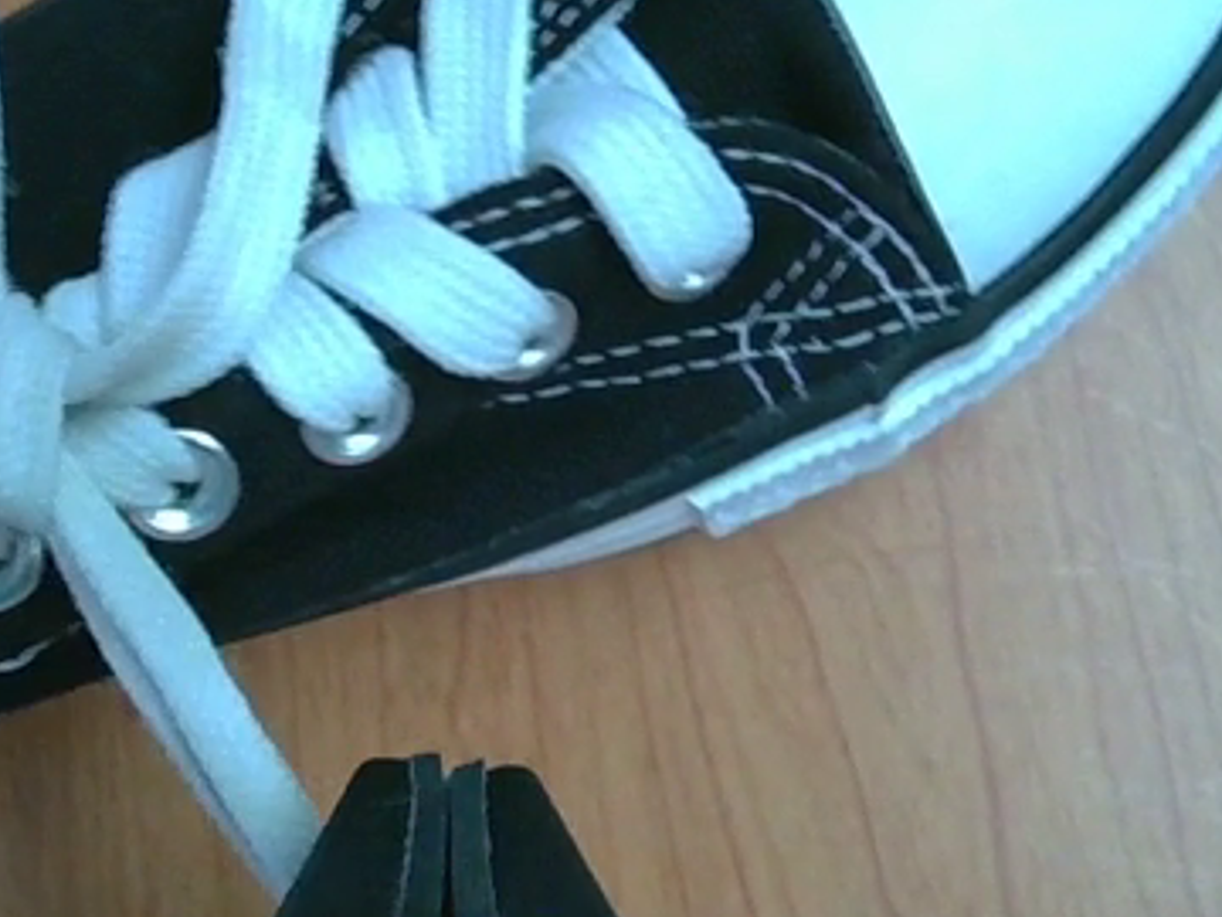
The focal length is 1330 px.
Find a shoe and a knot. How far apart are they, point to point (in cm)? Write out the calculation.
Shoe: at (700, 76), depth ~ 12.1 cm
Knot: at (15, 446), depth ~ 10.5 cm
Difference in the image plane ~ 6.6 cm
Depth difference = 12.1 - 10.5 = 1.6 cm
Straight-line distance = sqrt(difference in the image plane**2 + depth difference**2) = sqrt(6.6**2 + 1.6**2) = 6.8 cm
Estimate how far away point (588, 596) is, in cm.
15.4
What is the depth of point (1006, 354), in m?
0.128
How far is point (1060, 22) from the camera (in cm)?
11.9
